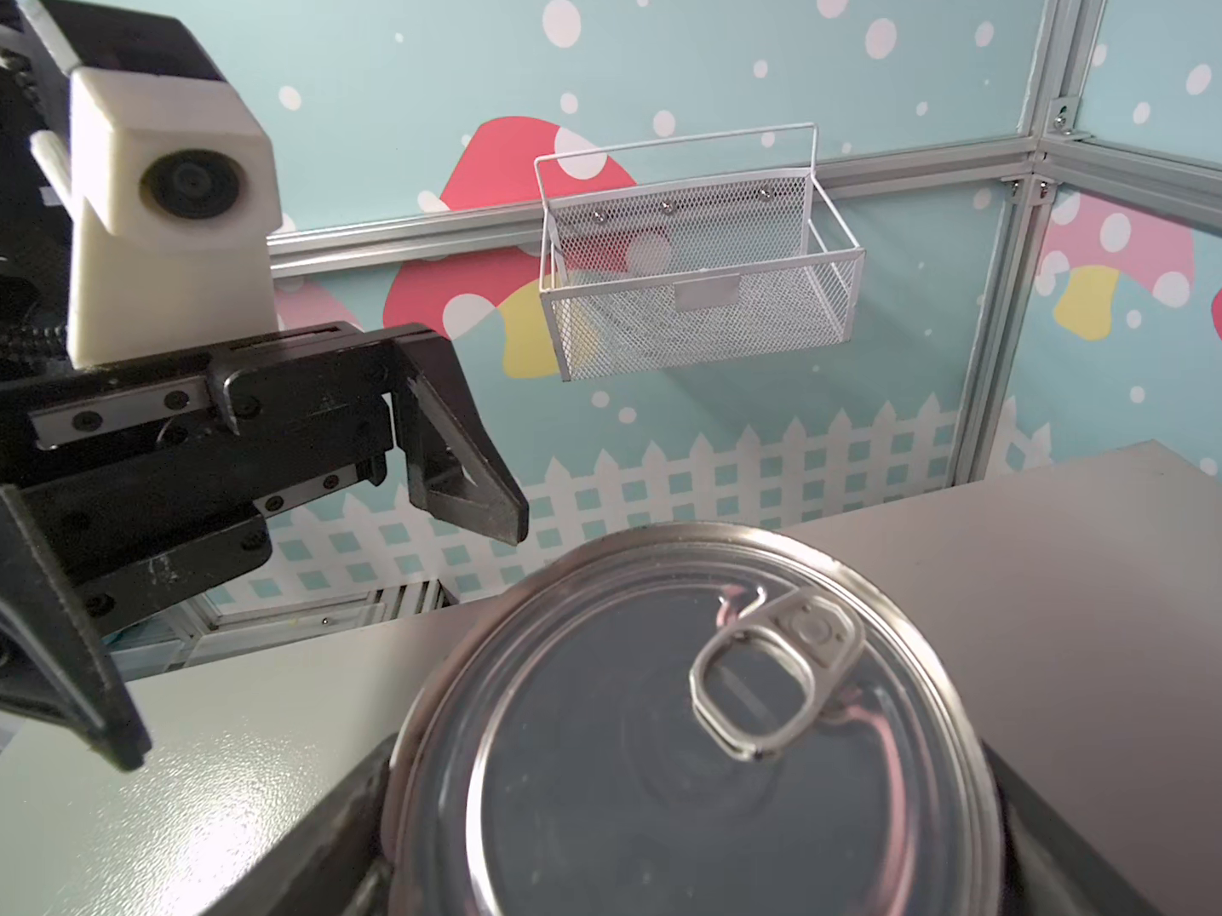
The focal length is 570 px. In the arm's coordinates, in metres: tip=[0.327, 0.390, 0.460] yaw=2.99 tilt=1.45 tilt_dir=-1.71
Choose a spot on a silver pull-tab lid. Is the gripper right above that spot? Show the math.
Silver pull-tab lid: at (801, 627)
Where the gripper would land: (676, 774)
Gap right in the image ~ 0.022 m
Gap up in the image ~ 0.011 m
Image right, in the arm's axes = (cos(yaw), sin(yaw)) = (cos(2.99), sin(2.99)) = (-0.989, 0.151)
Image up, in the arm's axes = (-sin(yaw), cos(yaw)) = (-0.151, -0.989)
Move = gap right * image right + gap up * image up = 0.022 * (-0.989, 0.151) + 0.011 * (-0.151, -0.989) = (-0.023, -0.008) m
New position = tip + move = (0.327, 0.390) + (-0.023, -0.008) = (0.304, 0.382) m
Length of the move = sqrt((-0.023)**2 + (-0.008)**2) = 0.024 m
Lined up (within 0.02 m)? 0.024 >= 0.02, so no
